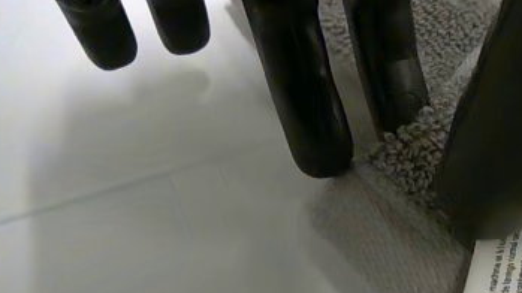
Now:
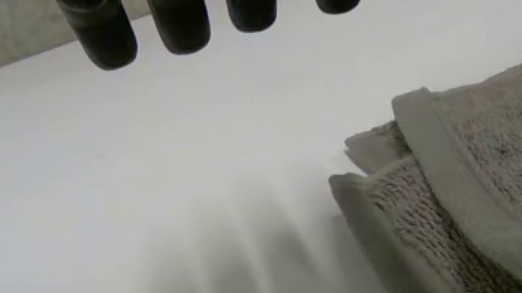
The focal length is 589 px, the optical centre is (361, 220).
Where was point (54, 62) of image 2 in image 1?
out of view
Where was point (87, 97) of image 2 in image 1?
out of view
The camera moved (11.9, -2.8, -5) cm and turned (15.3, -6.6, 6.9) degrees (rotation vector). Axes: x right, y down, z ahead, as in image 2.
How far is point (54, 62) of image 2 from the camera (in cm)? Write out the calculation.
In image 1: out of view, so can't triangulate
Depth ≈ 58.8 cm
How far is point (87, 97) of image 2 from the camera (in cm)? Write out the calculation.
In image 1: out of view, so can't triangulate
Depth ≈ 45.8 cm
